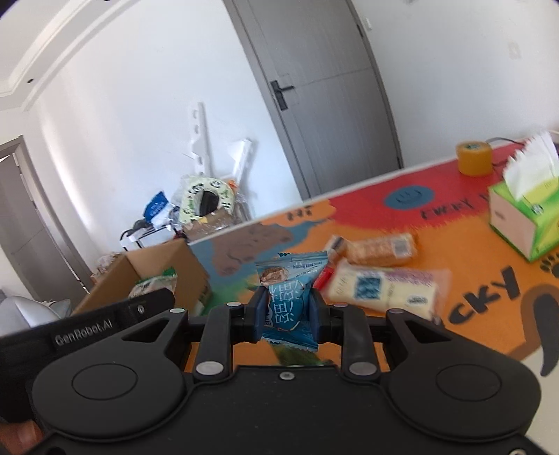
How far is the spot at pixel column 225, row 81 from where the picture was taken? Roughly is fine.
Answer:
Approx. 1.6m
How far is the spot at pixel column 295, row 80 from where the picture was taken? Roughly is fine.
Answer:
Approx. 1.6m
How far is the spot at pixel column 120, row 54 from where the picture was taken? Roughly is fine.
Answer:
Approx. 1.4m
How far is the spot at pixel column 140, row 70 from where the picture was taken? Roughly is fine.
Answer:
Approx. 1.5m
How far is the spot at pixel column 483, row 201 from where the picture was taken? Roughly is fine.
Answer:
Approx. 0.3m
